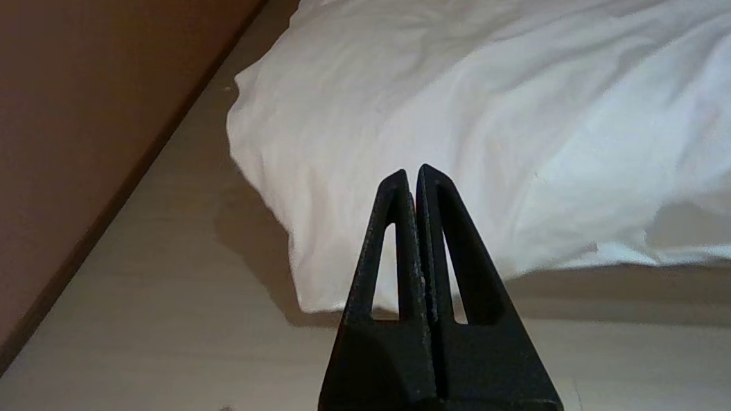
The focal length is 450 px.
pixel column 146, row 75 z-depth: 4.5 feet
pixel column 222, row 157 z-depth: 4.6 feet
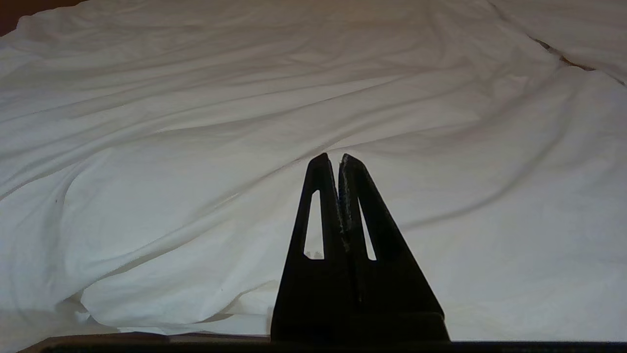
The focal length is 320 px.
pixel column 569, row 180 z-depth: 1.2 feet
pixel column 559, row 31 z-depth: 2.1 feet
